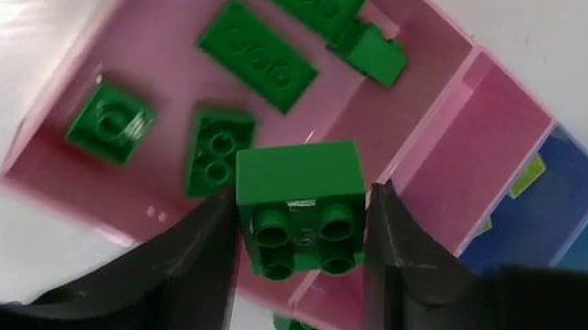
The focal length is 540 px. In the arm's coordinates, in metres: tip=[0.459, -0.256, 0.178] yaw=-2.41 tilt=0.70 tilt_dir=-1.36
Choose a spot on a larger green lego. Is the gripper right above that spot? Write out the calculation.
Larger green lego: pixel (300, 195)
Where the gripper would land: (283, 199)
Offset right in the picture: about 0.000 m
Offset up in the picture: about 0.007 m
Picture right, in the arm's axes = (cos(yaw), sin(yaw)) = (cos(-2.41), sin(-2.41)) = (-0.744, -0.668)
Picture up, in the arm's axes = (-sin(yaw), cos(yaw)) = (0.668, -0.744)
Move = offset right * picture right + offset up * picture up = 0.000 * (-0.744, -0.668) + 0.007 * (0.668, -0.744) = (0.005, -0.005) m
Target = tip + move = (0.459, -0.256) + (0.005, -0.005) = (0.464, -0.261) m
Distance to move = sqrt(0.005^2 + (-0.005)^2) = 0.007 m
Lined up (within 0.02 m)? 0.007 < 0.02, so yes
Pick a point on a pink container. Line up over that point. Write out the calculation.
Pink container: pixel (452, 131)
Where the gripper would land: (283, 199)
Offset right in the picture: about 0.173 m
Offset up in the picture: about -0.037 m (measured in the arm's xy plane; from this camera angle, the point appears above the landing spot)
Picture right, in the arm's axes = (cos(yaw), sin(yaw)) = (cos(-2.41), sin(-2.41)) = (-0.744, -0.668)
Picture up, in the arm's axes = (-sin(yaw), cos(yaw)) = (0.668, -0.744)
Move = offset right * picture right + offset up * picture up = 0.173 * (-0.744, -0.668) + (-0.037) * (0.668, -0.744) = (-0.153, -0.088) m
Target = tip + move = (0.459, -0.256) + (-0.153, -0.088) = (0.306, -0.344) m
Distance to move = sqrt((-0.153)^2 + (-0.088)^2) = 0.177 m
Lined up before the move (within 0.02 m)? 0.177 >= 0.02, so no
